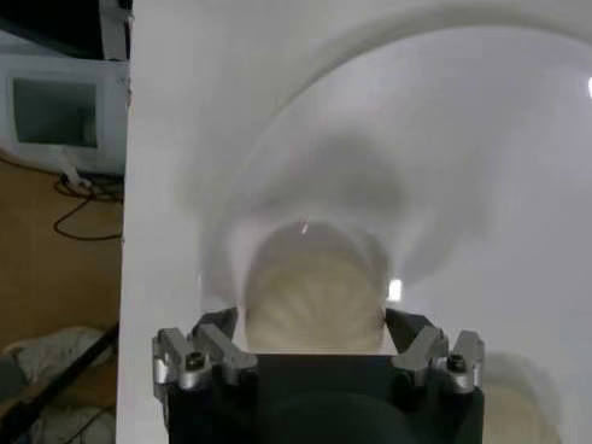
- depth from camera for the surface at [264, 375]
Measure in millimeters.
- 149 mm.
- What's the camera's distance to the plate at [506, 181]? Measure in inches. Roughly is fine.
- 9 in.
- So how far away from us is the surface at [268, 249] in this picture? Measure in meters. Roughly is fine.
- 0.24 m.
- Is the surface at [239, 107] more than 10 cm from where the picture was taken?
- Yes.
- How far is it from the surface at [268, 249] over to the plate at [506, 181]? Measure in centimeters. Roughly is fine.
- 15 cm.
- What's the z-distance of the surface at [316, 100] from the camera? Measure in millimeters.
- 229 mm.
